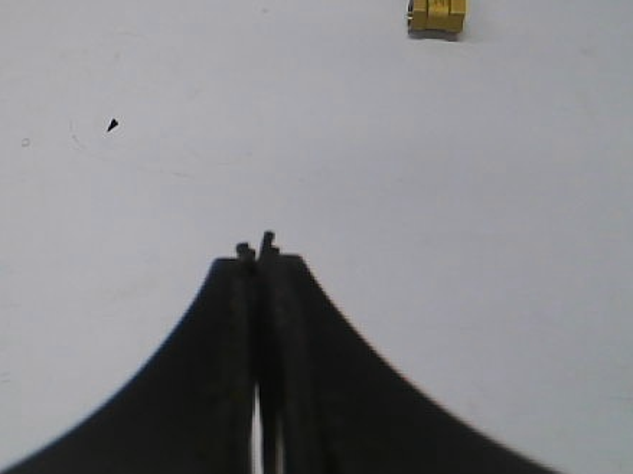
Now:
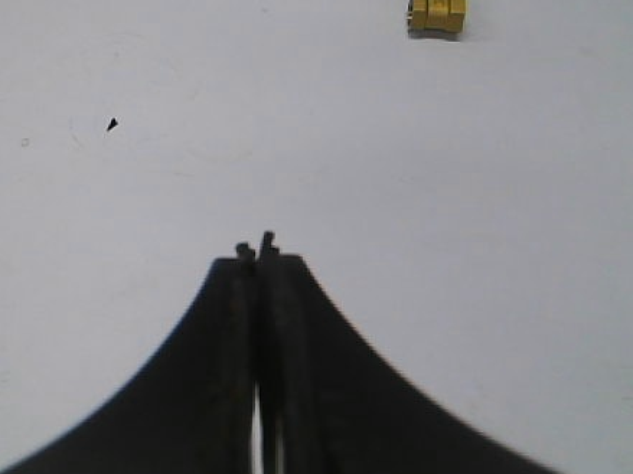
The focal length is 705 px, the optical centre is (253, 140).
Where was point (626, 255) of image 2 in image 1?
[625, 256]
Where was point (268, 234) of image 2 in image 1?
[269, 234]
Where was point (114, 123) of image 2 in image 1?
[115, 123]
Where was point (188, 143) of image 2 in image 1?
[188, 143]
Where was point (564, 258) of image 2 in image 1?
[563, 259]
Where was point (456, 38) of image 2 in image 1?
[456, 38]
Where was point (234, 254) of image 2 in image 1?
[234, 254]
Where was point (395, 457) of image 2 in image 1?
on the gripper
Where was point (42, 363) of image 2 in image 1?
[42, 364]
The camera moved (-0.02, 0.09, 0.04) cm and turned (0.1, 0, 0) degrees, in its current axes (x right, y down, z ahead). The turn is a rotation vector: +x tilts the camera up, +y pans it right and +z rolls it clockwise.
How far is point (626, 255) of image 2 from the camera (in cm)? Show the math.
Same point in image 1: (625, 256)
Lens distortion: small
Without the rotation = (625, 256) rotated by (-0.1, 0, 0) degrees = (625, 257)
Disparity in y = 257 - 255 = 2 px, too small to triangulate
Depth ≈ 37.4 cm
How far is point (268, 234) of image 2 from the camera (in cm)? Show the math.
Same point in image 1: (269, 234)
Lens distortion: small
Without the rotation = (269, 234) rotated by (-0.1, 0, 0) degrees = (269, 235)
Disparity in x = 269 - 268 = 1 px, too small to triangulate
Depth ≈ 38.3 cm
